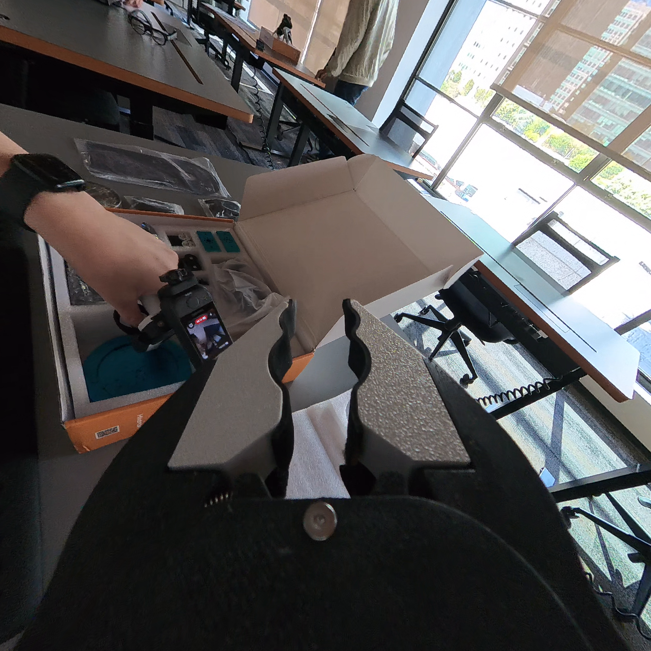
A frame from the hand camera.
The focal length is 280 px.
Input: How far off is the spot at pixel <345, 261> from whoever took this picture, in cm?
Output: 53.3 centimetres.
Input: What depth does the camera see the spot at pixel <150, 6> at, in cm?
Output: 153.2 centimetres.
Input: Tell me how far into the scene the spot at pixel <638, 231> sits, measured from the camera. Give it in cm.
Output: 236.6 centimetres.
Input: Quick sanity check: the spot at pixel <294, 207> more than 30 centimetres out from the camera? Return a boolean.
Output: True
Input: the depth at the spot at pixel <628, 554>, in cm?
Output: 143.8 centimetres.
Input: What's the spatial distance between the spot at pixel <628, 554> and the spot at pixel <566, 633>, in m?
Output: 2.367 metres.
